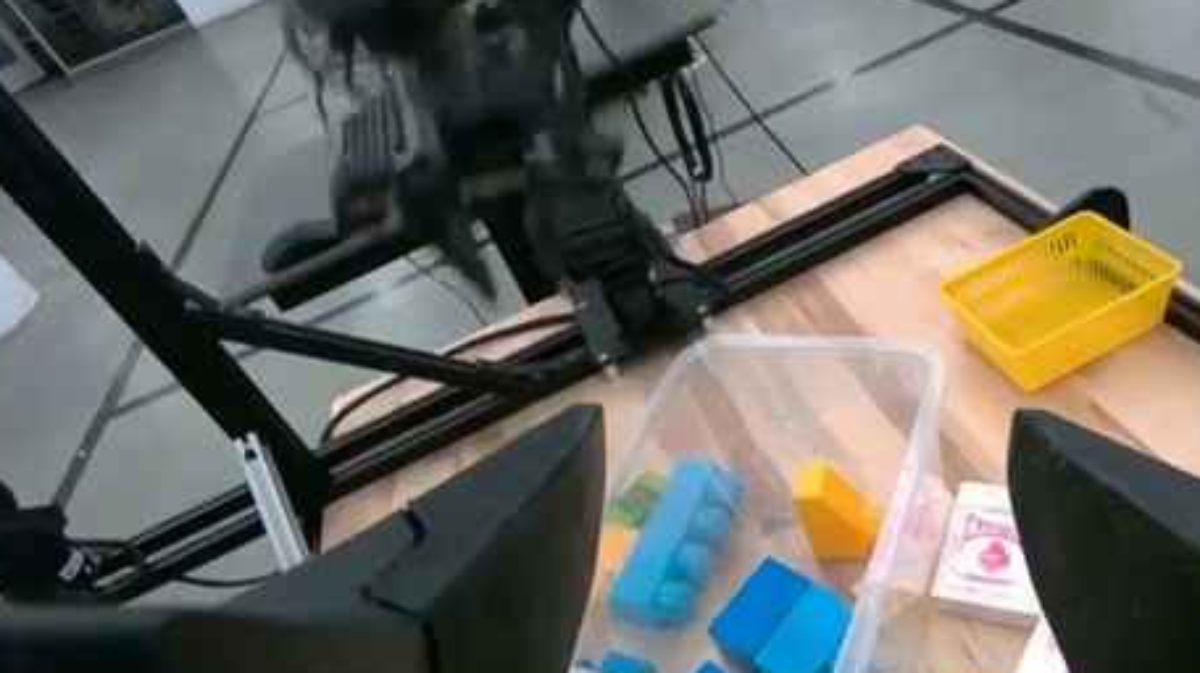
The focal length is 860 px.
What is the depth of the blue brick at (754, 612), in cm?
53.4
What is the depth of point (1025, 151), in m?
2.56
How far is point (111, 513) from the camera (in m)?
2.52
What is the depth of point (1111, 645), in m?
0.08
